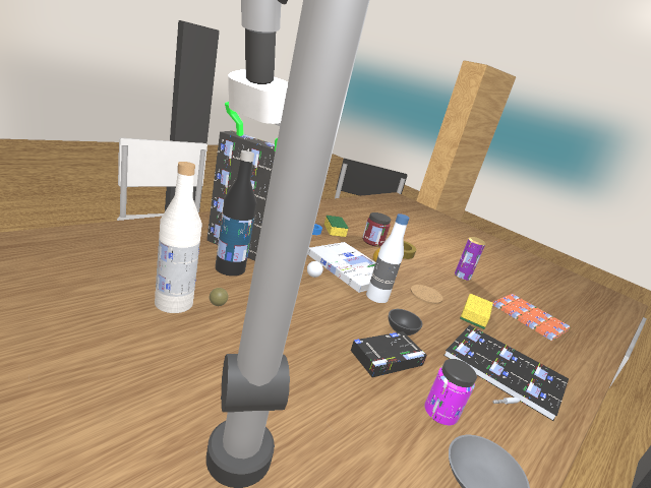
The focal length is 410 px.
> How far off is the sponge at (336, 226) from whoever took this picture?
approximately 138.0cm
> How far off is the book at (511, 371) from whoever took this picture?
approximately 88.6cm
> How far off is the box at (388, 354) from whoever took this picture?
approximately 81.9cm
